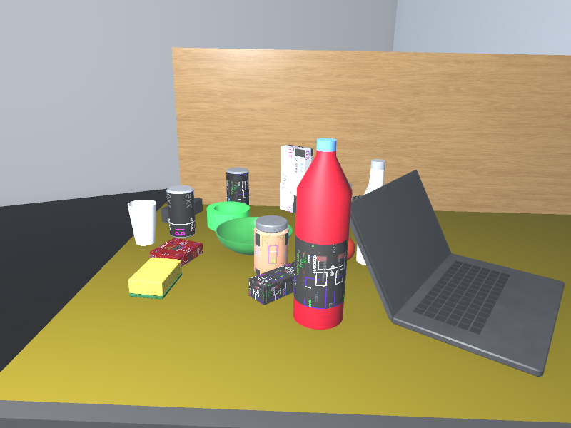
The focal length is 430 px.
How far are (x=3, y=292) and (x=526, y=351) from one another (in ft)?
8.037

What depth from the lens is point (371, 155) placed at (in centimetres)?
150.5

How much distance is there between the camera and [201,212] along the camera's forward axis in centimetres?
126.6

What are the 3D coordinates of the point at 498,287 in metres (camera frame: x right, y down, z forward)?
(0.418, 0.145, 0.844)

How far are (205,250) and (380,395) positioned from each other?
0.563 metres

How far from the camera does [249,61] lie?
141.6 centimetres

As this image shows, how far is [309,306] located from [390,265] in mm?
179

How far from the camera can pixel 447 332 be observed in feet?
2.290

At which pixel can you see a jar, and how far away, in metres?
[270,243], 0.853 metres

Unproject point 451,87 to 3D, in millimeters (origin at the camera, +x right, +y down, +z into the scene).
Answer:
(549, -419, 1422)

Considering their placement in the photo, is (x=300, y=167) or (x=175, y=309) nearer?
(x=175, y=309)

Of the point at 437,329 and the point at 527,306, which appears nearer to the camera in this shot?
the point at 437,329

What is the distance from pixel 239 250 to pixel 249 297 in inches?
6.30

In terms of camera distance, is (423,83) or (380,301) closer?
(380,301)

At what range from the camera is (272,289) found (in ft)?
2.596

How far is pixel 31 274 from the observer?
2.437 m

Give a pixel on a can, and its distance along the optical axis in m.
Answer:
[238, 185], 1.249 m

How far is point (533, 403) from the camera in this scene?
0.571 meters

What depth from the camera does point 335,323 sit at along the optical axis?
726 millimetres
